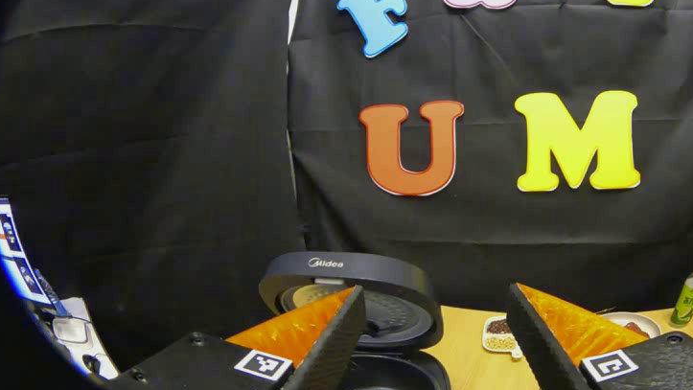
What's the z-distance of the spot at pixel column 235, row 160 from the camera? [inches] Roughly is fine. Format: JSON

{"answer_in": 36}

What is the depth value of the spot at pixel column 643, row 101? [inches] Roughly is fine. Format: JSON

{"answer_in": 17}

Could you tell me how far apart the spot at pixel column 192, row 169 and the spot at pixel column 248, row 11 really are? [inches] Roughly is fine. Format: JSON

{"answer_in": 23}

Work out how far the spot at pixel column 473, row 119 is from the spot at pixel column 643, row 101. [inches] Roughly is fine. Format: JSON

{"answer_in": 18}

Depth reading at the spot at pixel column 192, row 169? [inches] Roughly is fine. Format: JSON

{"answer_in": 32}

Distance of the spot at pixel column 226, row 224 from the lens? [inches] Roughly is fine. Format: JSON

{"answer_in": 36}

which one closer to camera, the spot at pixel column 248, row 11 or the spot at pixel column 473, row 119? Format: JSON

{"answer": "spot at pixel column 473, row 119"}

